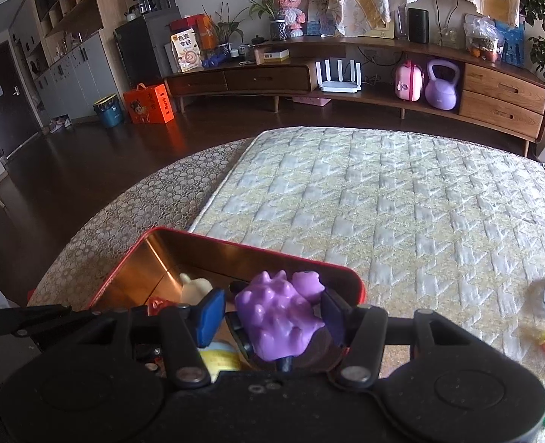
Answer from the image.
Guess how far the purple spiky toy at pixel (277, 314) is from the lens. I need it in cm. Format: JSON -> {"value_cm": 12.2}
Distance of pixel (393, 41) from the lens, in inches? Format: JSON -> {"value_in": 47.0}
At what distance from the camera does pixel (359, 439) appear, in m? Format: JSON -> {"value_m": 0.037}
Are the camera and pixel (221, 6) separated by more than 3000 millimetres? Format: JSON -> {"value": false}
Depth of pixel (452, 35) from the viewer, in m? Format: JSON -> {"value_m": 1.097}
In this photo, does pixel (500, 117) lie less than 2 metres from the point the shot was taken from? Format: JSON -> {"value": true}
